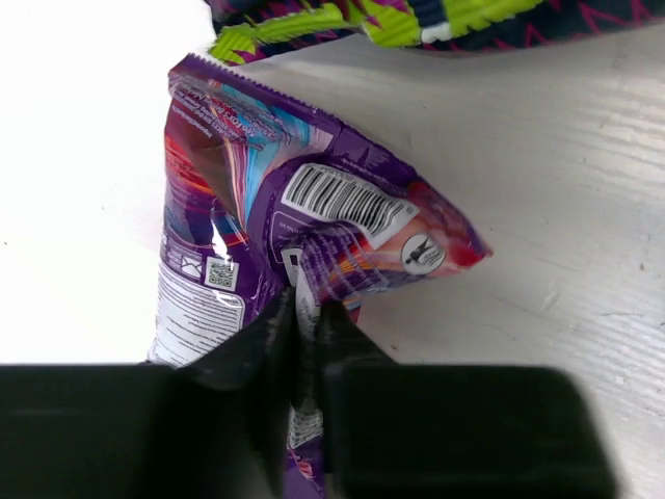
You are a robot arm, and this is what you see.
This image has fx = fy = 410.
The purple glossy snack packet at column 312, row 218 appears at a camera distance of 12.2 cm.
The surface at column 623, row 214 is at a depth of 11.9 cm.
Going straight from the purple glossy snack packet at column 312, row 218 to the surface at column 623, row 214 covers 9.2 cm.
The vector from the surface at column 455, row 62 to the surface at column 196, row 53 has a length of 11.0 cm.
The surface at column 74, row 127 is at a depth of 22.3 cm.
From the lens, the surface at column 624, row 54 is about 11.1 cm away.
